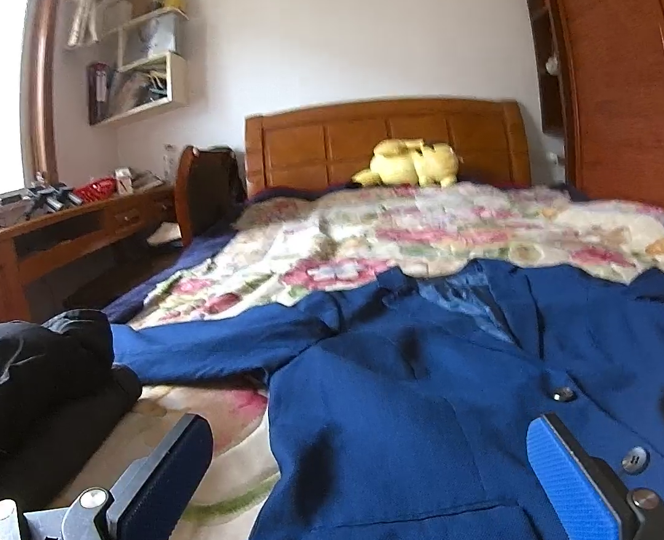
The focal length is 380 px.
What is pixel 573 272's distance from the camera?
0.47 meters

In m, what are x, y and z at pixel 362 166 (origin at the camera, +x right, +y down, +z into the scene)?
(0.141, -0.507, 1.809)

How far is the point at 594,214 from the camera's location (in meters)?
0.87

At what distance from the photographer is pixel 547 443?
3.34 inches

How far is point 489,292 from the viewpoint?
0.49 meters

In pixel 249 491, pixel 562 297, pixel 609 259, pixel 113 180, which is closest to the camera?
pixel 249 491

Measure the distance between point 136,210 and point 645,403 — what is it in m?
1.75

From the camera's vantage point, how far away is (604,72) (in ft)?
3.55

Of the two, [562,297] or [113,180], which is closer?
[562,297]

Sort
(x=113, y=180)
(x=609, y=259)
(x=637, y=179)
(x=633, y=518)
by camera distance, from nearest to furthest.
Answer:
(x=633, y=518) → (x=609, y=259) → (x=637, y=179) → (x=113, y=180)

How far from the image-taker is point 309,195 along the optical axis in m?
1.62

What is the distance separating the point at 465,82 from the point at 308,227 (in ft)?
4.23

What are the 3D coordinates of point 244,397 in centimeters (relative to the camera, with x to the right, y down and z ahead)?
(-8.3, 11.6, 33.2)

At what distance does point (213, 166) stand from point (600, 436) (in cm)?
141.9

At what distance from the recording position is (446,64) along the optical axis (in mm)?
1725

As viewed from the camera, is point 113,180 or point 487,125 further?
point 487,125

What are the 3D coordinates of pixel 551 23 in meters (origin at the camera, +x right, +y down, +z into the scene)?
(0.984, -1.225, 1.296)

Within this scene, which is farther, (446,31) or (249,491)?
(446,31)

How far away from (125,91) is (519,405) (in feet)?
7.05

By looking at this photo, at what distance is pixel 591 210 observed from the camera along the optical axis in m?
0.91

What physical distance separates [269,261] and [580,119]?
1.49 m

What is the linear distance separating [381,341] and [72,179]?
185.6 cm

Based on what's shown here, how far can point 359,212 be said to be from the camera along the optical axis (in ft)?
4.56
